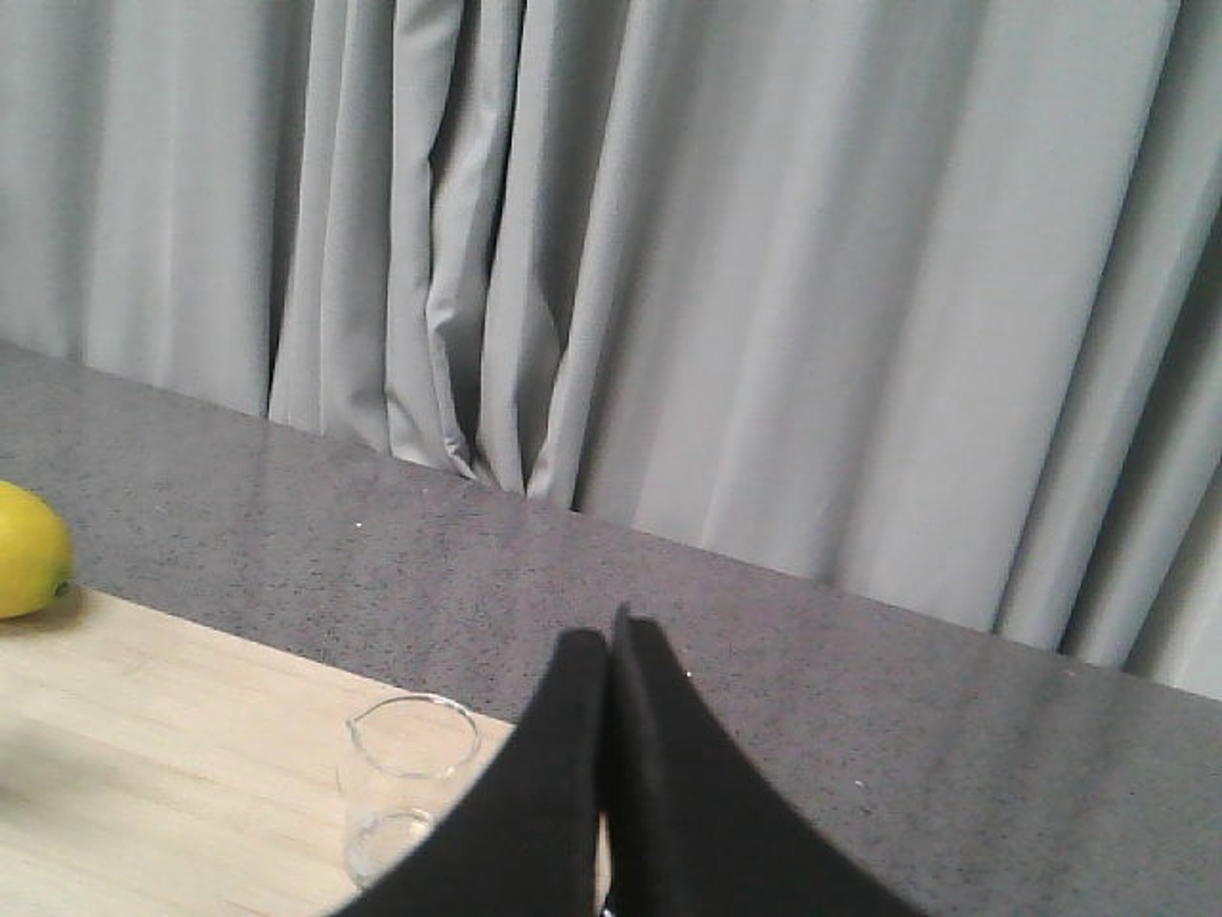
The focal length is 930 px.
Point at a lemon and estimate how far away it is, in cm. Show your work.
Position in the image: (35, 539)
Endpoints: (36, 495), (36, 610)
Size in pixels = 610 - 495 = 115 px
Real size ~ 5.7 cm
Distance from the camera = focal length * real size / size in pixels = 930 * 5.7 / 115 = 46.1 cm
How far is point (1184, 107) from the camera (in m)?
0.608
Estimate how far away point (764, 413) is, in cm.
72.2
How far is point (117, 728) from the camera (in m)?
0.413
